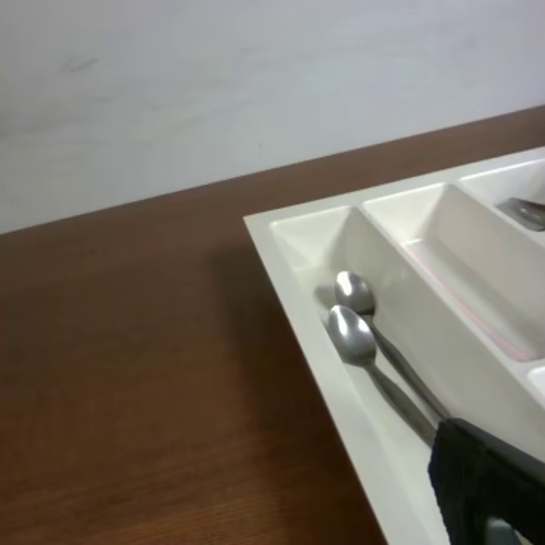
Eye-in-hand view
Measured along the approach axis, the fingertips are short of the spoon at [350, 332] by 205 millimeters.
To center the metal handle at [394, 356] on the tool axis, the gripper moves 127 millimeters to the right and 119 millimeters down.
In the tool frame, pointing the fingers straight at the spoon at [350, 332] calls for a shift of 98 millimeters to the right and 106 millimeters down.
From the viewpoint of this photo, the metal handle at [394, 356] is 324 millimeters away.
